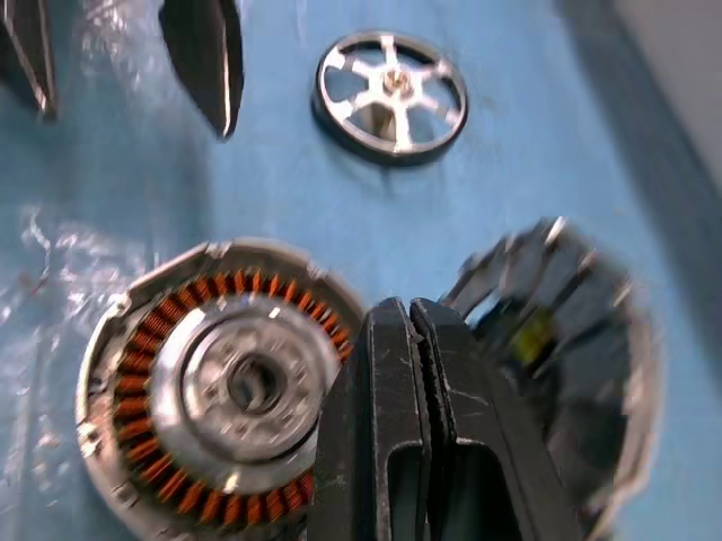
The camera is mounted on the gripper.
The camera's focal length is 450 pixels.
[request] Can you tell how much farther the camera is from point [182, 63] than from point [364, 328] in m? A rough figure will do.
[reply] 0.07
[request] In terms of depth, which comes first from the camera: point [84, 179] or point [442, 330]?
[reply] point [442, 330]
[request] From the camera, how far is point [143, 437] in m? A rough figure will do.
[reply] 0.13
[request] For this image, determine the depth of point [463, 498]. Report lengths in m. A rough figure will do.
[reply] 0.06
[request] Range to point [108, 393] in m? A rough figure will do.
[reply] 0.13
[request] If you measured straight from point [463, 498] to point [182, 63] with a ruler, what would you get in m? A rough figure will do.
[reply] 0.15
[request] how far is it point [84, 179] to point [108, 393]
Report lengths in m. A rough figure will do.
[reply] 0.08
